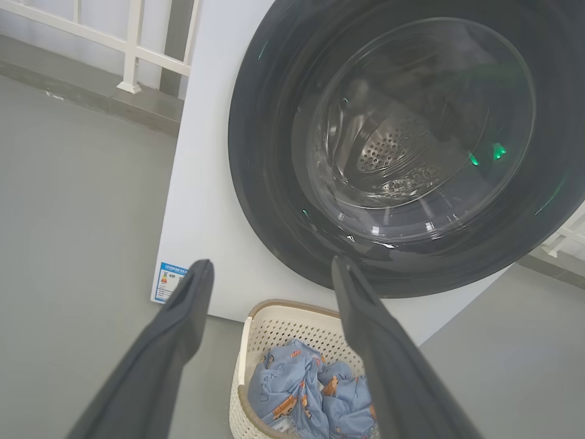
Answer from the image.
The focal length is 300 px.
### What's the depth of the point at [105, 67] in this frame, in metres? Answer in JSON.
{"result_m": 1.048}

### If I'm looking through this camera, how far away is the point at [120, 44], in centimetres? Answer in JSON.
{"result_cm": 94.1}

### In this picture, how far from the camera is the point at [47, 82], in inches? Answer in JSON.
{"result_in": 37.7}

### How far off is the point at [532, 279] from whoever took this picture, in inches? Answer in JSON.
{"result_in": 54.1}

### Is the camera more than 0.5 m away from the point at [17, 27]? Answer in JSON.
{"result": true}

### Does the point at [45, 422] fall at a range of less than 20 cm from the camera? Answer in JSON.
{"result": false}

